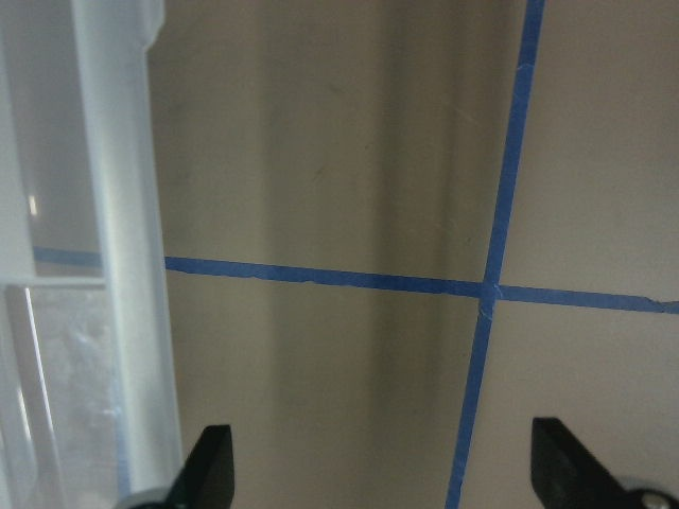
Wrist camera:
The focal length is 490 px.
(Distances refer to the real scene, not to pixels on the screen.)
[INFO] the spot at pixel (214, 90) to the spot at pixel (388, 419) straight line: 24.2 centimetres
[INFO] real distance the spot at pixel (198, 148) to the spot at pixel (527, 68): 19.7 centimetres
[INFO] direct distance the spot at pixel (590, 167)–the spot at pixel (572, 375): 13.9 centimetres
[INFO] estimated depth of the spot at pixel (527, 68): 28.2 centimetres
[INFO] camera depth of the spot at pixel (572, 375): 33.2 centimetres
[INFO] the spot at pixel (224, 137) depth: 29.4 centimetres
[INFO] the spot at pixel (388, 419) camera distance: 34.2 centimetres
